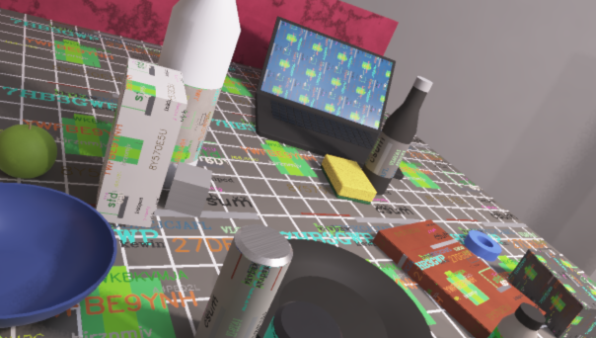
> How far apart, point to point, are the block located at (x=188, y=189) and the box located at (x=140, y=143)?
~0.113 metres
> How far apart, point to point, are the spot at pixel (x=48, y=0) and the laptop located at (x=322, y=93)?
~0.656 metres
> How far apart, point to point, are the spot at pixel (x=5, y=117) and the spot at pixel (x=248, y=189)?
~0.357 metres
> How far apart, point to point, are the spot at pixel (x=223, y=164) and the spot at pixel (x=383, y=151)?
~0.295 metres
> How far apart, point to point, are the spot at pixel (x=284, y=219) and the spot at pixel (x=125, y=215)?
~0.235 metres
